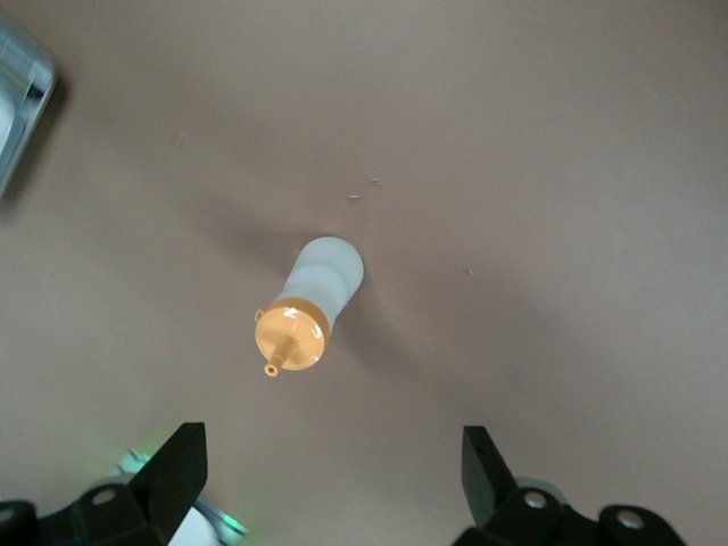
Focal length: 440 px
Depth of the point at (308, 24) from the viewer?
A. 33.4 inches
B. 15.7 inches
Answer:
B. 15.7 inches
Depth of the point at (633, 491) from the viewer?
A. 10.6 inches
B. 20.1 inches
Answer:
B. 20.1 inches
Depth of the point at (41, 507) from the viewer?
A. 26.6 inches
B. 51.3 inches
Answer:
A. 26.6 inches
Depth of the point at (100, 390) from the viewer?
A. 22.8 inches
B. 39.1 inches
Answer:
A. 22.8 inches
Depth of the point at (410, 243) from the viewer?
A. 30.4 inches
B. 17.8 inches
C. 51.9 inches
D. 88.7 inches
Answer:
B. 17.8 inches
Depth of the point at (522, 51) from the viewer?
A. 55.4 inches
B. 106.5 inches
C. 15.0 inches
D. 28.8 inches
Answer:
C. 15.0 inches
